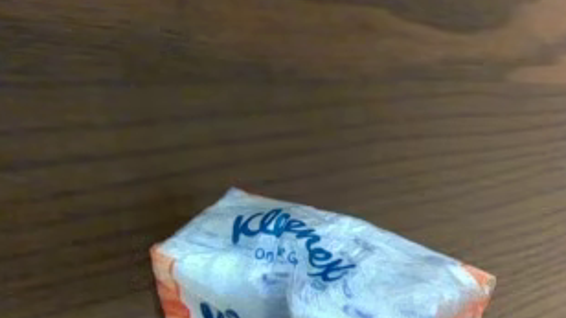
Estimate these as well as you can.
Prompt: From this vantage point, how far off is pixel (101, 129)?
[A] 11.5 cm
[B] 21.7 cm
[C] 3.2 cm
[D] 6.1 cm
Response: [A]

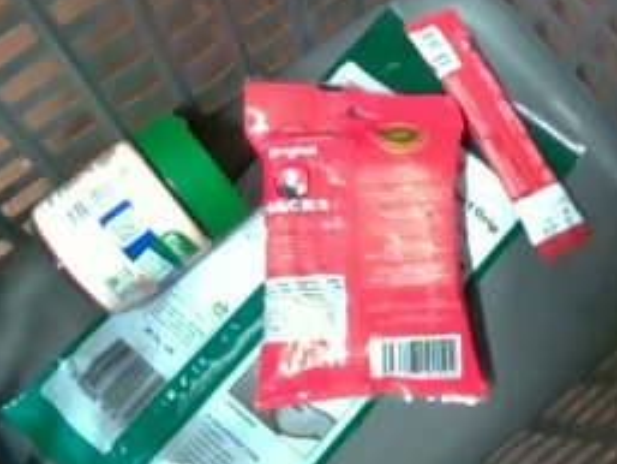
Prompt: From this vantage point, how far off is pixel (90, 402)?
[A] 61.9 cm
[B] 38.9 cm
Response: [B]

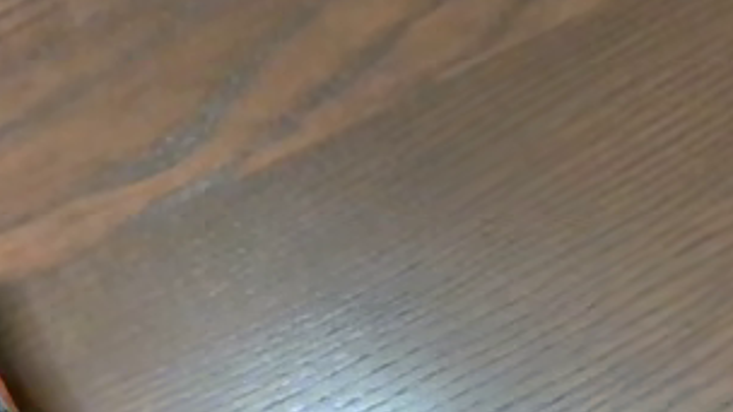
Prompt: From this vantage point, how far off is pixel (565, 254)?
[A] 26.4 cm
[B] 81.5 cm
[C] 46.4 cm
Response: [A]

